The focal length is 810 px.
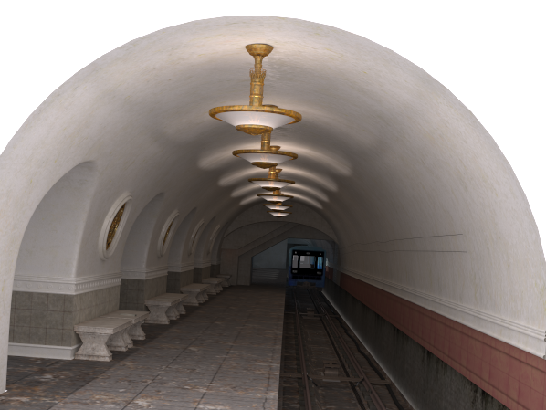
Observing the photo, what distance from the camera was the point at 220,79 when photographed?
34.1 ft

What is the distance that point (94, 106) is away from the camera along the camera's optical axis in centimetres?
894

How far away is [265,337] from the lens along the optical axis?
16.6 m

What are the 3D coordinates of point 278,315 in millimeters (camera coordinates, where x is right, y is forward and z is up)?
(164, 22292, -3051)

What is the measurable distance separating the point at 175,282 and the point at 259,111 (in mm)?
16104

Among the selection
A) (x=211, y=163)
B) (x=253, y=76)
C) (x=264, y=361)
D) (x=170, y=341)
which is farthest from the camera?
(x=211, y=163)

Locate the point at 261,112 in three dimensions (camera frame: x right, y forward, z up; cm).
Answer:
(-12, 842, 95)

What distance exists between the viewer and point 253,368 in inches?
481

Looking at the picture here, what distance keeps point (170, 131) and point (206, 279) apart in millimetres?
18449

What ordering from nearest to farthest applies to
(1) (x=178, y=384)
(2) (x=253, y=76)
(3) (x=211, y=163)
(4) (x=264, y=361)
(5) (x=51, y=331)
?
1. (2) (x=253, y=76)
2. (1) (x=178, y=384)
3. (5) (x=51, y=331)
4. (4) (x=264, y=361)
5. (3) (x=211, y=163)

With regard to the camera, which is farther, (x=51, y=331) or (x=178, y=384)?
(x=51, y=331)

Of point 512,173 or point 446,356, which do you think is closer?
point 512,173

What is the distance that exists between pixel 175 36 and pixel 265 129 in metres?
1.38

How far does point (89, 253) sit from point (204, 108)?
298 centimetres

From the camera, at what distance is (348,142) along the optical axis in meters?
13.9

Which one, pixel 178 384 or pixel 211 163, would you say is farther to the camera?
pixel 211 163

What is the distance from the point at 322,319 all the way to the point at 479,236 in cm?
2498

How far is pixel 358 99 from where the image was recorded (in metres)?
10.3

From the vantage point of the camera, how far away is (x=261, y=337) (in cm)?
1654

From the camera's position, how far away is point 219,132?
47.4ft

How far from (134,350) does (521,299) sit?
7.10 metres

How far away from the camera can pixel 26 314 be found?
11.9 meters

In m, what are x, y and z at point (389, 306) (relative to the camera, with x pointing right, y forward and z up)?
(2.72, 19.04, -2.37)
